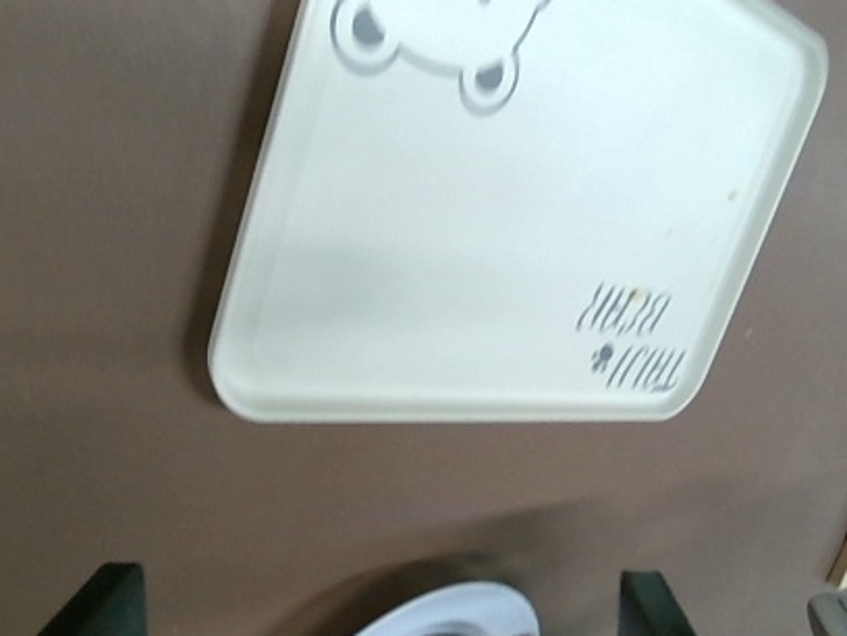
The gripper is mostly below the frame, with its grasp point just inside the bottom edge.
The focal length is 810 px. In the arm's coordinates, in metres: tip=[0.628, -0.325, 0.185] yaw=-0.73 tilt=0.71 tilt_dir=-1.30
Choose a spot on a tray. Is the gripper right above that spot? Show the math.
Tray: at (511, 194)
Going straight down, the gripper lands at: (106, 300)
Error right in the image: about 0.201 m
Error up in the image: about 0.002 m
Image right, in the arm's axes = (cos(yaw), sin(yaw)) = (cos(-0.73), sin(-0.73)) = (0.745, -0.667)
Image up, in the arm's axes = (-sin(yaw), cos(yaw)) = (0.667, 0.745)
Move = error right * image right + error up * image up = 0.201 * (0.745, -0.667) + 0.002 * (0.667, 0.745) = (0.151, -0.133) m
Goal = tip + move = (0.628, -0.325) + (0.151, -0.133) = (0.779, -0.458) m
Length of the move = sqrt(0.151^2 + (-0.133)^2) = 0.201 m
Lined up (within 0.02 m)? 0.201 >= 0.02, so no
